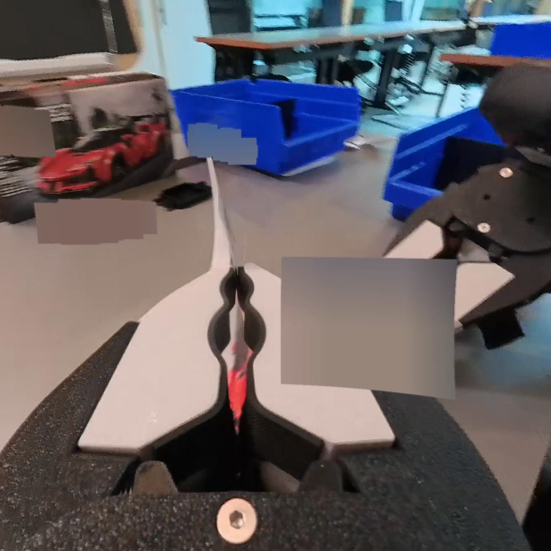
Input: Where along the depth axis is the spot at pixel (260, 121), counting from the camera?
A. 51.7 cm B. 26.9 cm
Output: A
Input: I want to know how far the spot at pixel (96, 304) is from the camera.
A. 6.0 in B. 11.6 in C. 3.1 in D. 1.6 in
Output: B
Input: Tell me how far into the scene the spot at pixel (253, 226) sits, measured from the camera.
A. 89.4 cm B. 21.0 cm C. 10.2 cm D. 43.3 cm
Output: D
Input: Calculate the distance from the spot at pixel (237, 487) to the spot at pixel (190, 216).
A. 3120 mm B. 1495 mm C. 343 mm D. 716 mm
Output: C
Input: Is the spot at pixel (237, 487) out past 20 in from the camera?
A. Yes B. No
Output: B
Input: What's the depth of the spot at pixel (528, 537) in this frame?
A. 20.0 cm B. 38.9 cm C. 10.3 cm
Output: A
